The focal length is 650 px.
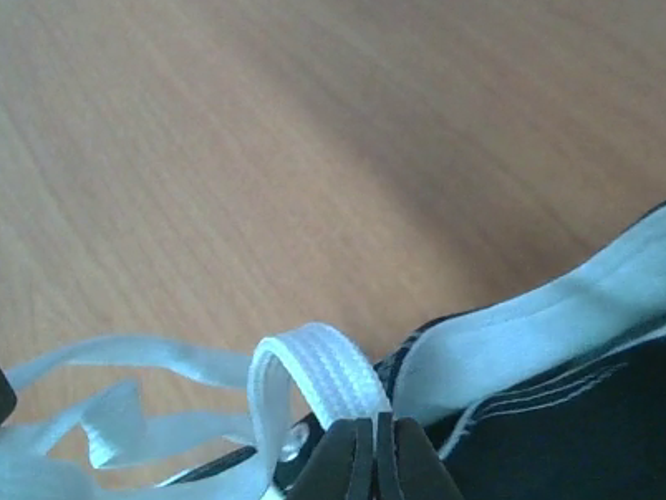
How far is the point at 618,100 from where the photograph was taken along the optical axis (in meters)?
0.194

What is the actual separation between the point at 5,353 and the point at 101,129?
0.381 feet

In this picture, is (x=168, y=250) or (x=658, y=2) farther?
(x=168, y=250)

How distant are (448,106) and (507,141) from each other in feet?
0.091

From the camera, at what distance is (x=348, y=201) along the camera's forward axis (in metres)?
0.236

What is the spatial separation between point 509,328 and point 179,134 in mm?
199

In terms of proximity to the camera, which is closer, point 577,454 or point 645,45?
point 577,454

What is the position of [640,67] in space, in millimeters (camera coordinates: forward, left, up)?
(193, -95, 57)

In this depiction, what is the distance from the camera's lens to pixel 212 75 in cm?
29.7

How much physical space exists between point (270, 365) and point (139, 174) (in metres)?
0.204

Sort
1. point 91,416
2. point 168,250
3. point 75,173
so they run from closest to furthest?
point 91,416 → point 168,250 → point 75,173

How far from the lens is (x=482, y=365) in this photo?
14.8 centimetres

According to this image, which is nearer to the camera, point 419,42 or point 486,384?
point 486,384

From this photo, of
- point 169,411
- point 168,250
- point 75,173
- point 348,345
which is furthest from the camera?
point 75,173

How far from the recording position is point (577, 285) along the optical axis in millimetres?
134

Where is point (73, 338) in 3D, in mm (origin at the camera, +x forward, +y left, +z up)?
(291, 113, -39)

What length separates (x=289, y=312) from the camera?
0.773ft

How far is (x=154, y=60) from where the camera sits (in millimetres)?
323

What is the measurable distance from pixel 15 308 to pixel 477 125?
237 millimetres

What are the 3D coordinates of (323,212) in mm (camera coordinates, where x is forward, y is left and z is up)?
(241, 3, 14)

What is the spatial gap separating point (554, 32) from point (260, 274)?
0.136 m

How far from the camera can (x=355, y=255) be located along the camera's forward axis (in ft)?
0.748

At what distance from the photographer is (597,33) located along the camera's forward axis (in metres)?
0.204
